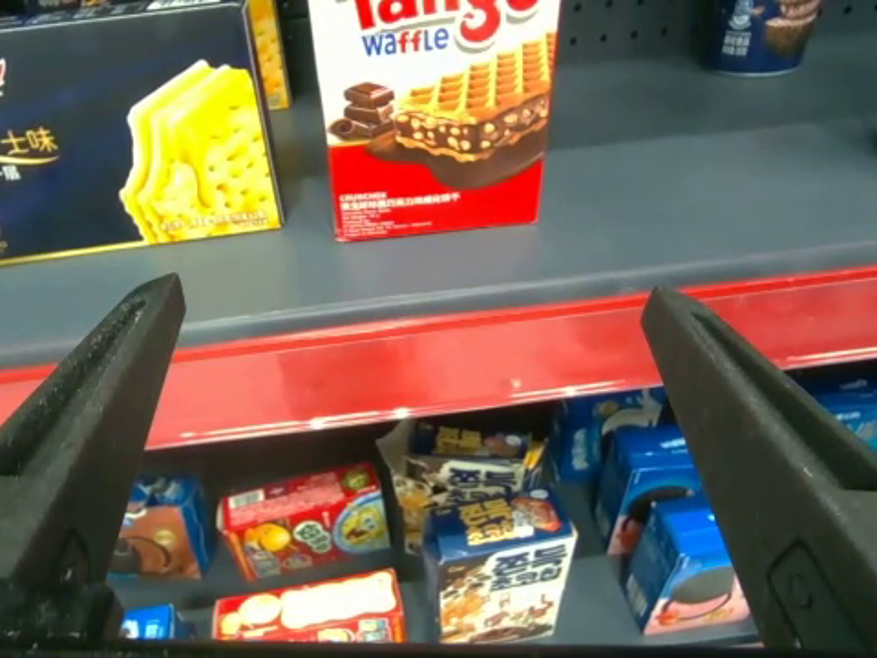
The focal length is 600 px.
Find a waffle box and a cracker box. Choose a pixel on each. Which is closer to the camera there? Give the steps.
Waffle box: at (435, 64), depth ≈ 24.1 cm
Cracker box: at (342, 609), depth ≈ 50.3 cm
Depths: 24.1 < 50.3
Closer to the camera: waffle box
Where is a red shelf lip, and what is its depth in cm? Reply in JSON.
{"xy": [362, 373], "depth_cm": 25.1}
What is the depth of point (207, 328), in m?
0.25
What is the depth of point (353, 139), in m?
0.26
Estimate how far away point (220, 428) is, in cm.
25.5
